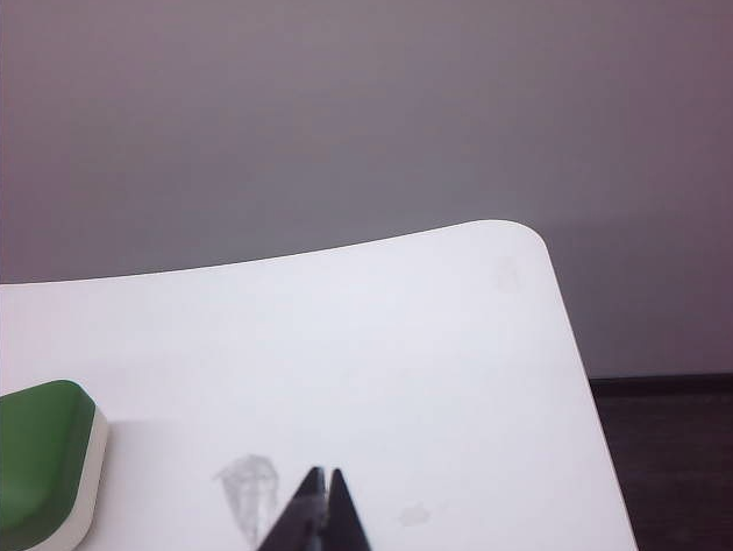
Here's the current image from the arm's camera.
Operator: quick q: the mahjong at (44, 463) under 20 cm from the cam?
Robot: No
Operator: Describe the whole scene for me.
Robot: A white table with a rounded corner stands by a plain greyish wall, with a dark floor showing at the lower right. A green and white block with rounded edges is partly in view on the left, and there are some grey marks on the tabletop. The dark tips of the gripper show at the bottom.
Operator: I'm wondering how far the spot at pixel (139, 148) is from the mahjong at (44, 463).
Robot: 59.4 cm
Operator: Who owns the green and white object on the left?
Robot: I can't tell from the photo who owns it.
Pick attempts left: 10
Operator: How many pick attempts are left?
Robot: 10 pick attempts
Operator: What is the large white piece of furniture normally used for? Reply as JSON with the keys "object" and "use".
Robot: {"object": "table", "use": "holding things on a flat surface for work or meals"}
